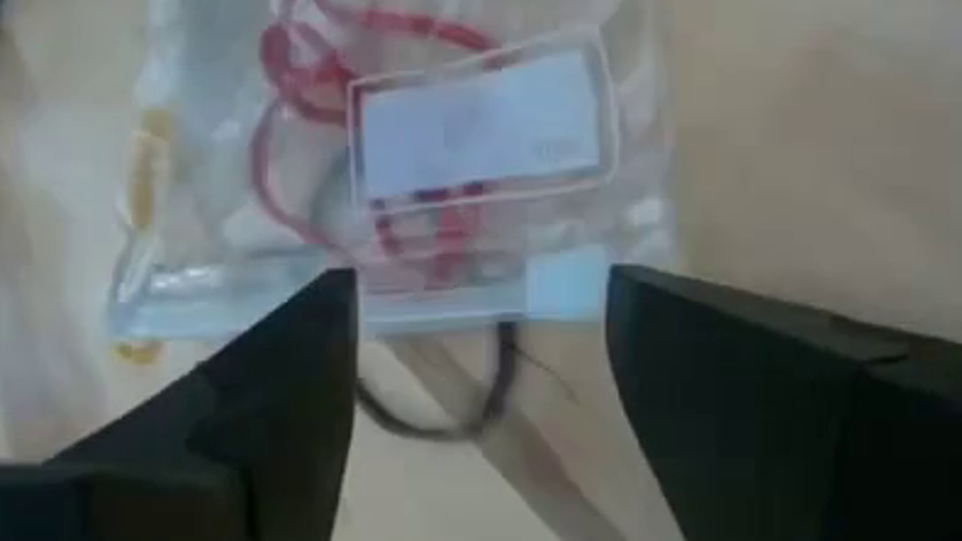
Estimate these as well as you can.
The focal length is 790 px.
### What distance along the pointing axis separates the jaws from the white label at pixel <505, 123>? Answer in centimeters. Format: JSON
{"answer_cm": 4.1}

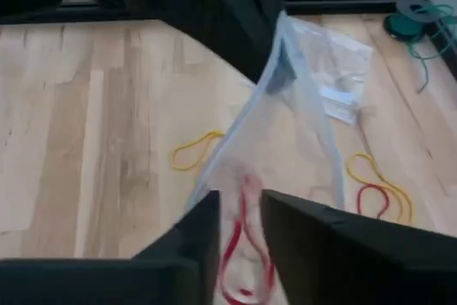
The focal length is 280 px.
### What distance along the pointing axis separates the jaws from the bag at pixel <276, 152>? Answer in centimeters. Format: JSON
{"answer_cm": 22.4}

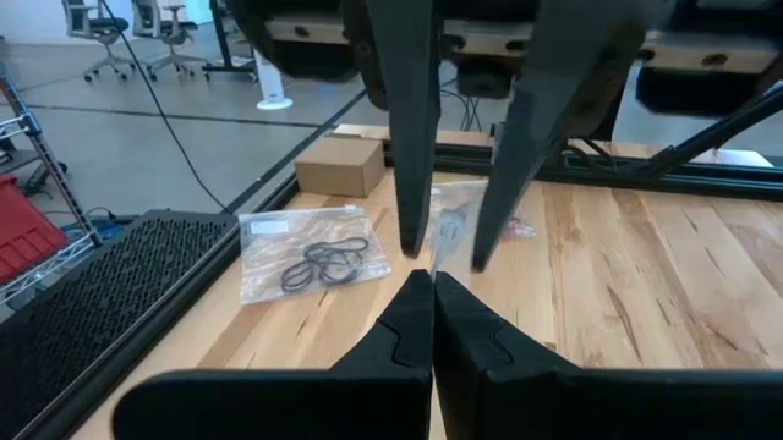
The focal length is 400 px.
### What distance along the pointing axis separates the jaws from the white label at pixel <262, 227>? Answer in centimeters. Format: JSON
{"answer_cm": 37.1}

